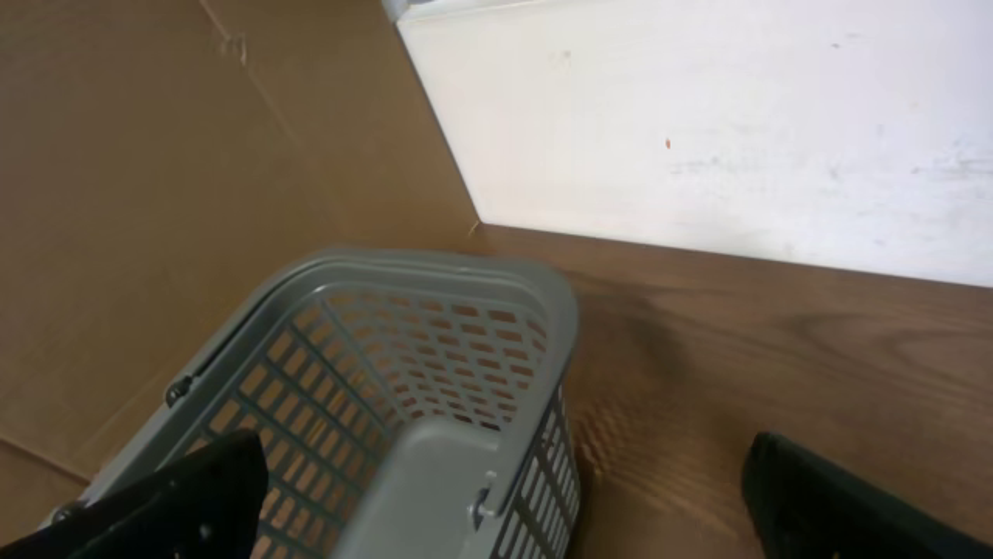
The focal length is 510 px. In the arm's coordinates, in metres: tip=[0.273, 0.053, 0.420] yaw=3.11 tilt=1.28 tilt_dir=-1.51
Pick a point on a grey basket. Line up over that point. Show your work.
Grey basket: pixel (388, 359)
Going straight down, the gripper lands: below the image
Error right in the image ≈ -0.203 m
Error up in the image ≈ 0.278 m
Image right, in the arm's axes = (cos(yaw), sin(yaw)) = (cos(3.11), sin(3.11)) = (-1.000, 0.032)
Image up, in the arm's axes = (-sin(yaw), cos(yaw)) = (-0.032, -1.000)
Move = error right · image right + error up · image up = -0.203 · (-1.000, 0.032) + 0.278 · (-0.032, -1.000) = (0.194, -0.284) m
Target = tip + move = (0.273, 0.053) + (0.194, -0.284) = (0.467, -0.231) m
Distance to move = √(0.194² + (-0.284)²) = 0.344 m
Lined up before the move (within 0.02 m)? 0.344 ≥ 0.02, so no
